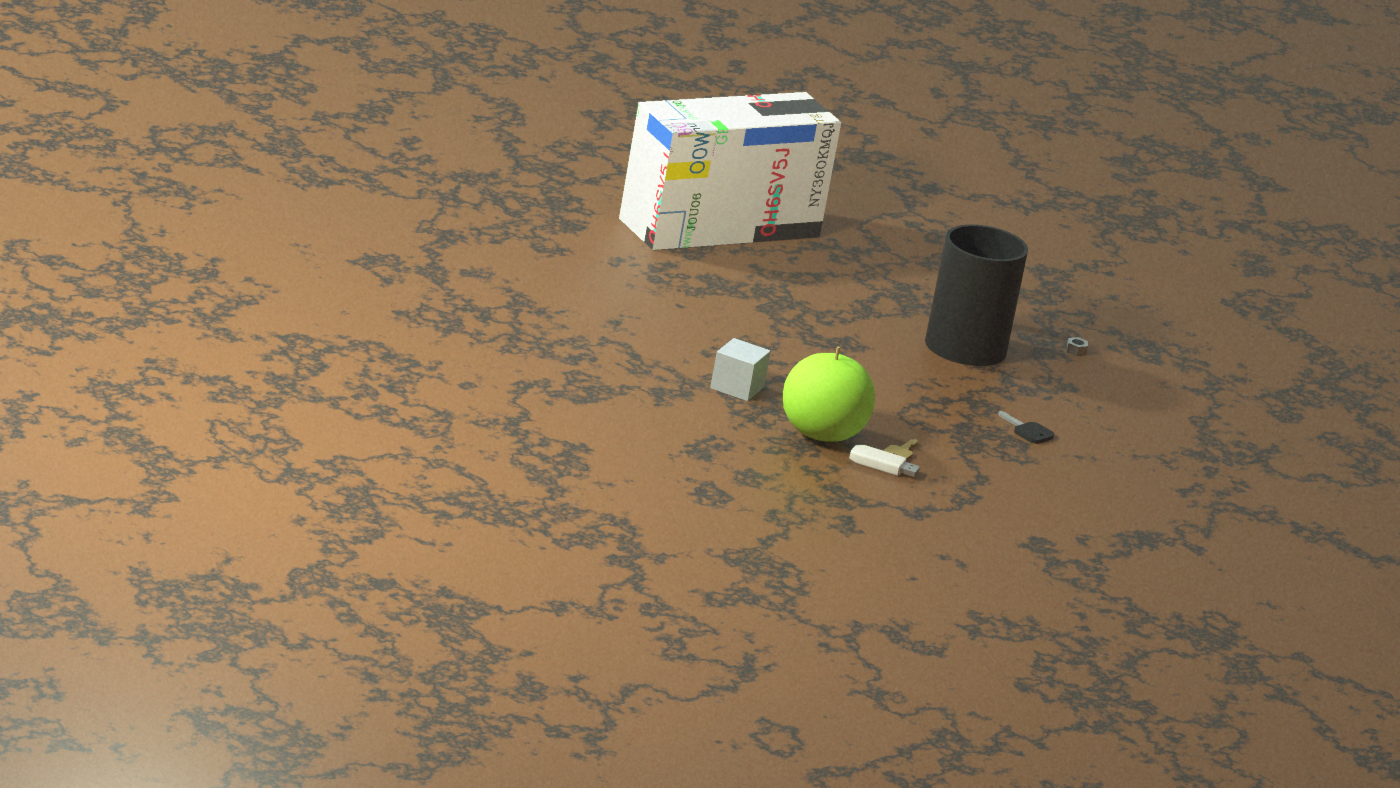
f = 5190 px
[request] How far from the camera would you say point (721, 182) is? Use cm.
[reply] 423 cm
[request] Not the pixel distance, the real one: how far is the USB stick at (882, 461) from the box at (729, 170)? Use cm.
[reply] 40 cm
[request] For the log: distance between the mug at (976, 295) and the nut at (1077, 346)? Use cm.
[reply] 12 cm
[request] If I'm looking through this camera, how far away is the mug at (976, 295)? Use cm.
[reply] 410 cm
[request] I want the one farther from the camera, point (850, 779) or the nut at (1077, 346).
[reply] The nut at (1077, 346)
